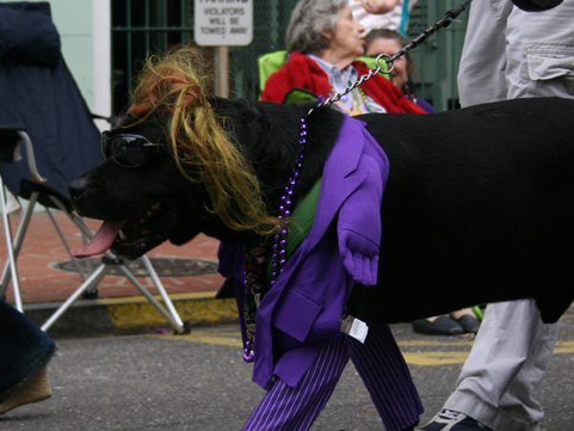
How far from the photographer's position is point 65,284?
6.34m

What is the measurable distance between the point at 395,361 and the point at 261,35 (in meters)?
7.29

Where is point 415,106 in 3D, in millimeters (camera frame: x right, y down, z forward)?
(697, -588, 6155)

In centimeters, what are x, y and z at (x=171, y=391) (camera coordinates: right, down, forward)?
(-44, 66, 431)

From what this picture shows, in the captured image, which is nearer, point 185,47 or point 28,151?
point 185,47

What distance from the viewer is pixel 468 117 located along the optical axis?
2954mm

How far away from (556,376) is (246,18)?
10.9 feet

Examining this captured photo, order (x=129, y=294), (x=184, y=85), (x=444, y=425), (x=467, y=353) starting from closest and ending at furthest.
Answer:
(x=184, y=85), (x=444, y=425), (x=467, y=353), (x=129, y=294)

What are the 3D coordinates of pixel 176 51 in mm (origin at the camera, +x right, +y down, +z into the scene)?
(-270, -397, 2756)

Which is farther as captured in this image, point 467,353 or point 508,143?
point 467,353

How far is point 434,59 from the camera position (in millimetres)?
10729

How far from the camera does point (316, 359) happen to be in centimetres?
267

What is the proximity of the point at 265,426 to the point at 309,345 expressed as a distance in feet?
0.70

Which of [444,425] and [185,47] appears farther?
[444,425]

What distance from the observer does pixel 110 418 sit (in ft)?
12.7

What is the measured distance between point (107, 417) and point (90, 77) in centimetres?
575

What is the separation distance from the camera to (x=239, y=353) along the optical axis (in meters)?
5.08

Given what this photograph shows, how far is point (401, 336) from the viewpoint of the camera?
5.64 meters

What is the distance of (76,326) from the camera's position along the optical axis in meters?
5.68

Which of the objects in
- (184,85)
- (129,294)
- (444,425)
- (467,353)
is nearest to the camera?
(184,85)

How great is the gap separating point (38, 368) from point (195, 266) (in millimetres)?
3188

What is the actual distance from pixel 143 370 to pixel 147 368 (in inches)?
2.2

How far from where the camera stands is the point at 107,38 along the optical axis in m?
9.30
